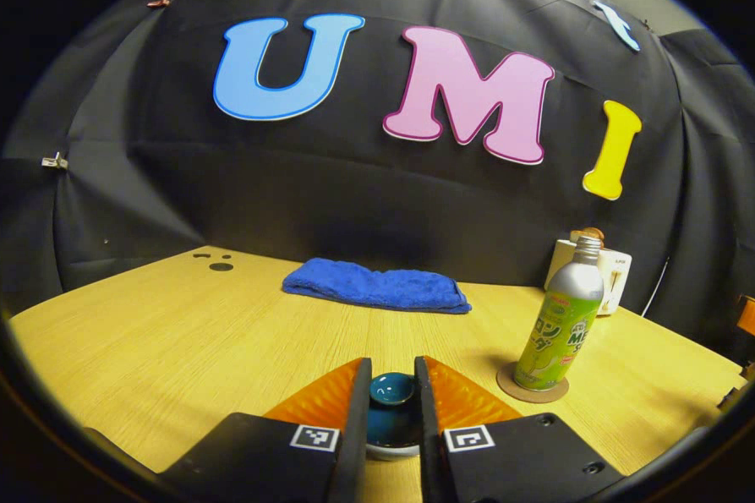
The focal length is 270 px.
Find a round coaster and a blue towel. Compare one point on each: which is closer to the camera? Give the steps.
Round coaster: pixel (506, 375), depth ~ 26.6 cm
Blue towel: pixel (407, 291), depth ~ 52.2 cm
Compare the depths: 26.6 < 52.2
Closer to the camera: round coaster
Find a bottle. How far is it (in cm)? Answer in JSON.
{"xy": [566, 316], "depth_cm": 21.1}
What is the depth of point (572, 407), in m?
0.189
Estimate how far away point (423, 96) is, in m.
0.520
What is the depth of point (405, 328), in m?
0.398
